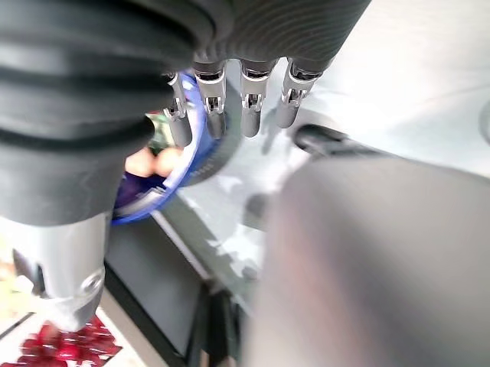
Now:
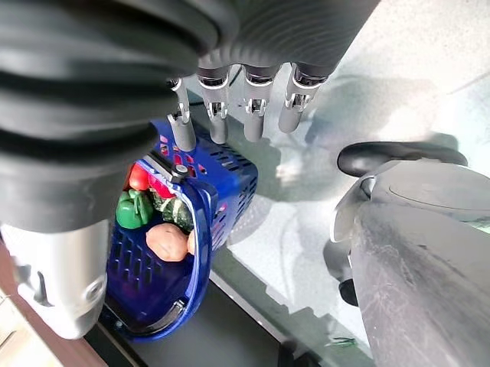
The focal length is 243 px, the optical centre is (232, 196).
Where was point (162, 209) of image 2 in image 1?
hidden
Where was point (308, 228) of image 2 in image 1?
[254, 185]
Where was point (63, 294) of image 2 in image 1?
on the gripper
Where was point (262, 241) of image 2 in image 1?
[212, 188]
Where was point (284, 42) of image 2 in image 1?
on the gripper
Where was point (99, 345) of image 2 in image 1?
hidden
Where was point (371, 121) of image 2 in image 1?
[327, 109]
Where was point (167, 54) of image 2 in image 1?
on the gripper
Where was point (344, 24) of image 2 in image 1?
on the gripper
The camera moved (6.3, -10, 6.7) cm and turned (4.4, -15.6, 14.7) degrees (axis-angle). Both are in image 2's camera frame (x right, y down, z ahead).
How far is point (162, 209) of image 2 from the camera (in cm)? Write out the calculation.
Match in image 1: hidden, so can't triangulate
Depth: about 52.7 cm
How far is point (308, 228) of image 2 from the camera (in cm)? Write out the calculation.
Match in image 1: (254, 185)
Lens distortion: small
Corrected for the turn = (254, 185) rotated by (-4.4, 15.6, -14.7) degrees = (322, 189)
Disparity in y = 189 - 228 = -39 px
Pixels from centre = 189 - 196 = -7 px
Depth = (focal length * move down - pixels from centre * move ahead) / disparity = (243 * (-10) - (-7) * 6.7) / (-39) = (-2430 - (-46.9)) / (-39) = -2383.1 / (-39) = 61.1 cm
